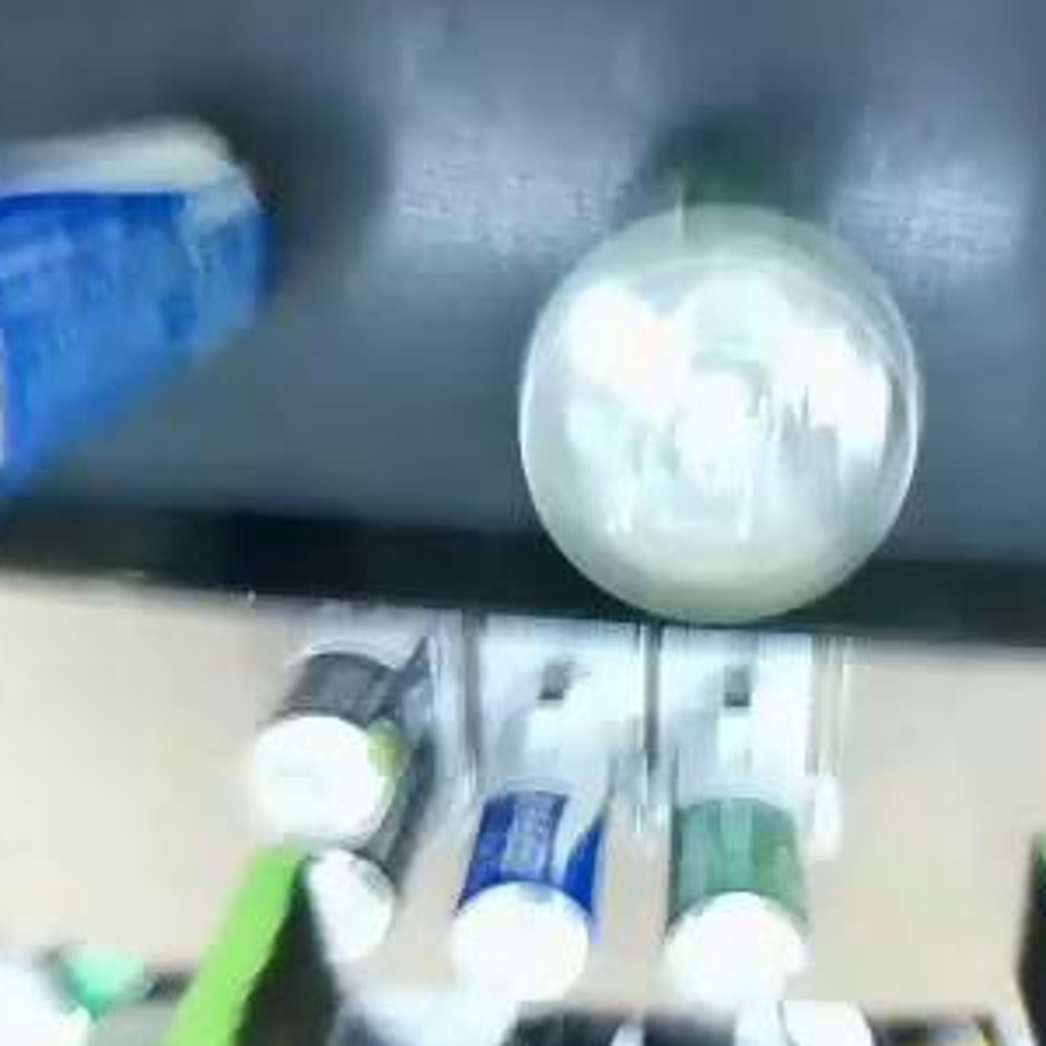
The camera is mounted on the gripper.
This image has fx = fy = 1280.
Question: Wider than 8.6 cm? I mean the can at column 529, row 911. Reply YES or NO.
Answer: NO

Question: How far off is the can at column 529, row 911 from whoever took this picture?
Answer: Somewhere near 41.3 cm.

